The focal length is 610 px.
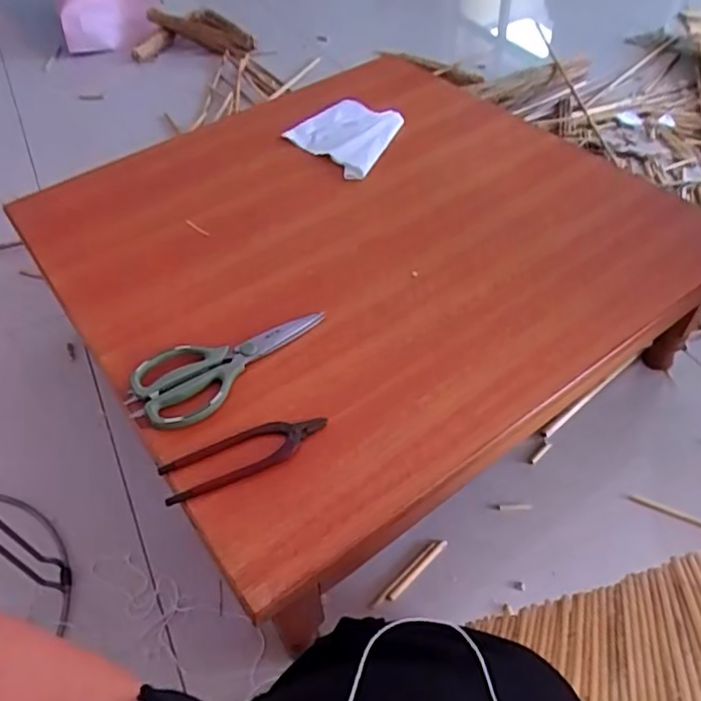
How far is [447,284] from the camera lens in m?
0.70

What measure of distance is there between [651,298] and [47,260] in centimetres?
73.0

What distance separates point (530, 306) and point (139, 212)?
51.6 cm

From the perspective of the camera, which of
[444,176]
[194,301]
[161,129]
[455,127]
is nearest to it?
[194,301]

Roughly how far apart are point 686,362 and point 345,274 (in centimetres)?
54.0

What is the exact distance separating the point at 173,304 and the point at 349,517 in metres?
0.34

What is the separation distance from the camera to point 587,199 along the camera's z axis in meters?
0.78

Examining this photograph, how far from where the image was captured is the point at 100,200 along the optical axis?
86.4 cm

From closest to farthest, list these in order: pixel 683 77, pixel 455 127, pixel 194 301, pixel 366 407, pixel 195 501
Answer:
pixel 195 501 → pixel 366 407 → pixel 194 301 → pixel 455 127 → pixel 683 77

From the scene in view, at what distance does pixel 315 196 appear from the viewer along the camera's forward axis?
2.777ft

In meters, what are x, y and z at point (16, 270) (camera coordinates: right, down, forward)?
(-0.621, -0.149, 1.130)

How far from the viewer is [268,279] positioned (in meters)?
0.73

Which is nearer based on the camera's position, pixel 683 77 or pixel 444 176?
pixel 444 176

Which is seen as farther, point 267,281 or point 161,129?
point 161,129

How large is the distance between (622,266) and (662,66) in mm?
1053

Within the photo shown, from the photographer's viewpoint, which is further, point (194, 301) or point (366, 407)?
point (194, 301)

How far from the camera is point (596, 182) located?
793mm

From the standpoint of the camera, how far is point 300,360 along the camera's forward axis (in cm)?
64.7

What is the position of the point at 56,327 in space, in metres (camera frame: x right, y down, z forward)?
(-0.500, -0.038, 1.033)

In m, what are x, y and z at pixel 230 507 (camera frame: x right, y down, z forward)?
(-0.105, 0.137, 0.530)

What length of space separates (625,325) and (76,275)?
63.2 cm

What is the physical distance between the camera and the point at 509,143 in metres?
0.89

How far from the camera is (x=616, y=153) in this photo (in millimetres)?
1292
